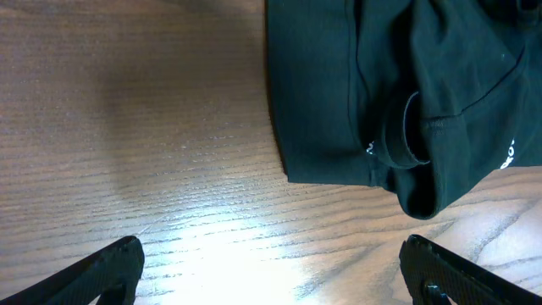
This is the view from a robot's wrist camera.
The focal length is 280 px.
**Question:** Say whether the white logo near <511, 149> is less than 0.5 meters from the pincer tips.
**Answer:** Yes

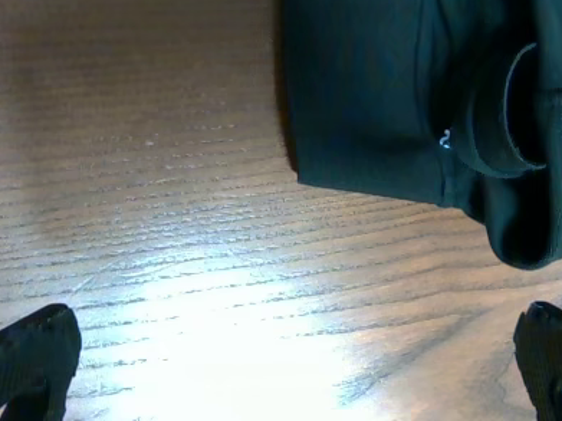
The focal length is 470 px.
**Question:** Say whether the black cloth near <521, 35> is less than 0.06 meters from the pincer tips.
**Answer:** No

